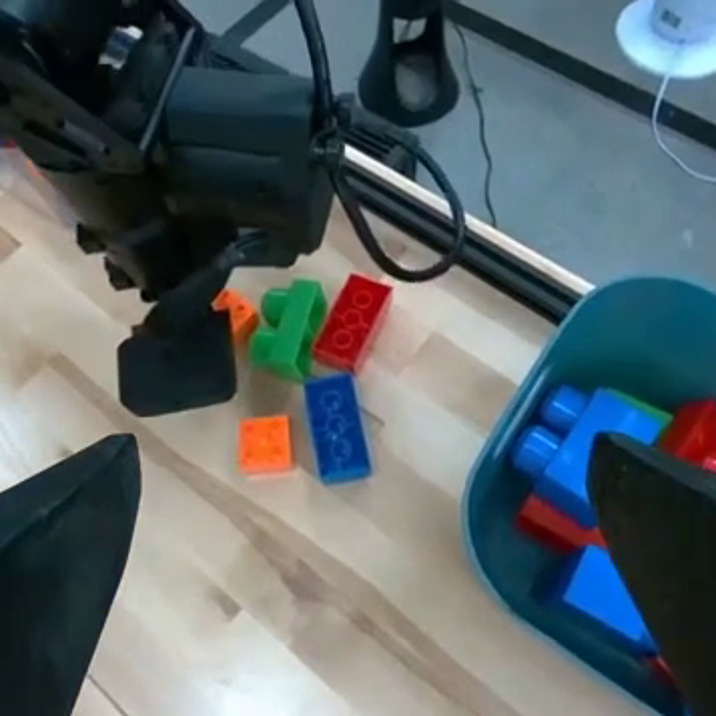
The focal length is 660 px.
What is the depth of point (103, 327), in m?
0.478
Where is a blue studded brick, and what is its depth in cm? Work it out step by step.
Pixel: (337, 426)
Endpoints: (325, 376), (346, 482)
Span in pixels = √((346 - 325)² + (482 - 376)²) = 108 px
Real span ≈ 6.9 cm
Distance from the camera = focal length × real span / span in pixels = 660 × 6.9 / 108 = 42.2 cm
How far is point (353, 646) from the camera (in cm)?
37.6
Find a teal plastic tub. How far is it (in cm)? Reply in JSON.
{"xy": [682, 382], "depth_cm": 36.8}
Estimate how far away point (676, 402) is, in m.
0.381
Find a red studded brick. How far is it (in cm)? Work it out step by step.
Pixel: (353, 319)
Endpoints: (330, 313), (376, 334)
Span in pixels = √((376 - 330)² + (334 - 313)²) = 51 px
Real span ≈ 3.5 cm
Distance from the camera = focal length × real span / span in pixels = 660 × 3.5 / 51 = 45.3 cm
